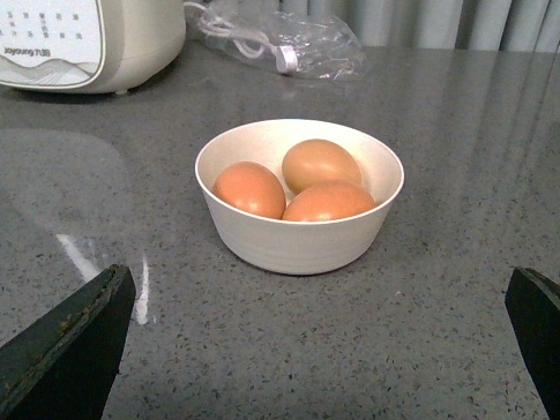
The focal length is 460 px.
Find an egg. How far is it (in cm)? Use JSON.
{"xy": [246, 185], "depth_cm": 25.7}
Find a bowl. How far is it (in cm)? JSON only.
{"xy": [280, 246], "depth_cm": 23.2}
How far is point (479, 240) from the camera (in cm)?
28.4
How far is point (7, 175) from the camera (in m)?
0.340
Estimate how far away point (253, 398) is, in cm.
19.2
